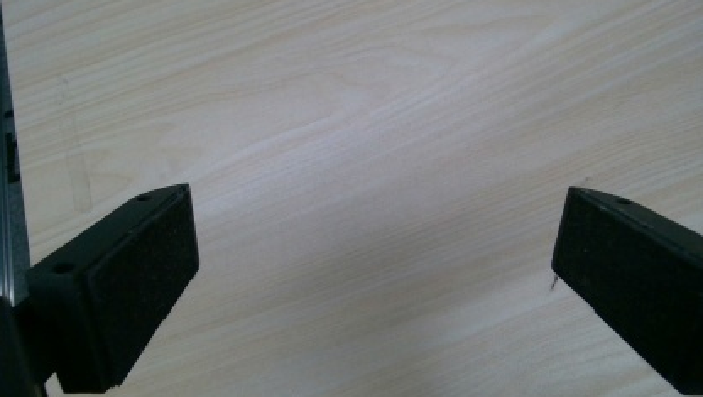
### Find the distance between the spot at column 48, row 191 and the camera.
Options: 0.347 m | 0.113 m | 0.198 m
0.198 m

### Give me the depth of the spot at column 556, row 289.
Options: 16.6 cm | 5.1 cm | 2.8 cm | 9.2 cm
16.6 cm

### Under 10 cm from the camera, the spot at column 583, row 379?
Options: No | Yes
No

